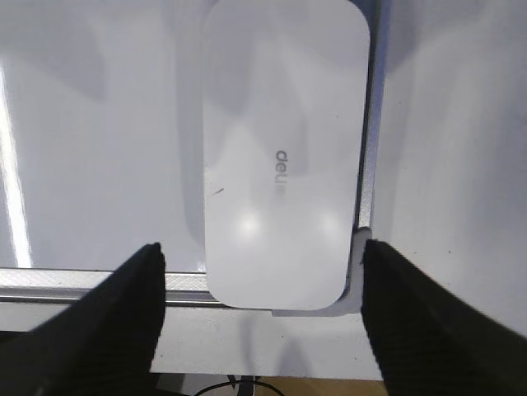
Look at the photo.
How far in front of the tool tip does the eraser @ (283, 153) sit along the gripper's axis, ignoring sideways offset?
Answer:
48 mm
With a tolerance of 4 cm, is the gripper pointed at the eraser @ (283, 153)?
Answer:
yes
